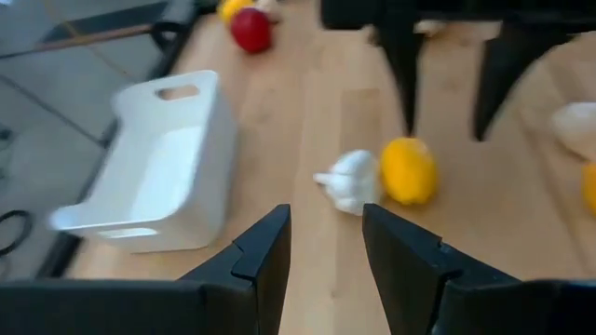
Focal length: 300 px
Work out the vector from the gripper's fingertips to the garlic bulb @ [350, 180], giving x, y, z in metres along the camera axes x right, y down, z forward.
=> (0.033, -0.010, 0.153)
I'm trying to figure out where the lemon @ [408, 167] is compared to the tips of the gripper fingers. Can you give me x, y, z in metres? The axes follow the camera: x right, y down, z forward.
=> (0.085, -0.022, 0.156)
